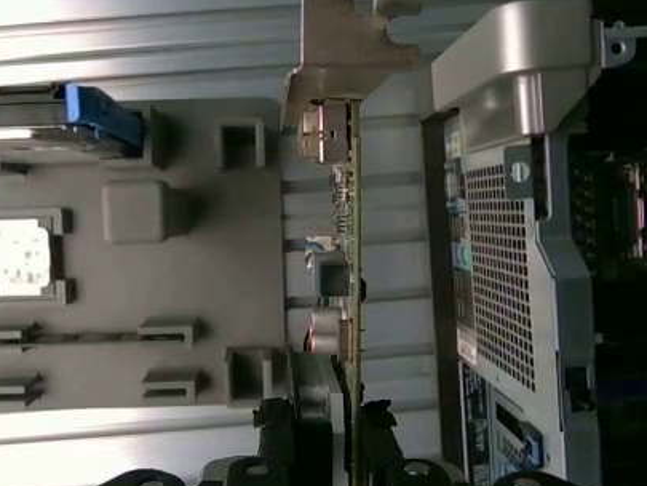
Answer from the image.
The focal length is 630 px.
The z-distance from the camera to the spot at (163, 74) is 42.3 cm.
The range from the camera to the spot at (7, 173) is 39.0 cm.
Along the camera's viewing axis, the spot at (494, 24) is 27.6 cm out.
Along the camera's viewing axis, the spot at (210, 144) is 42.1 cm out.
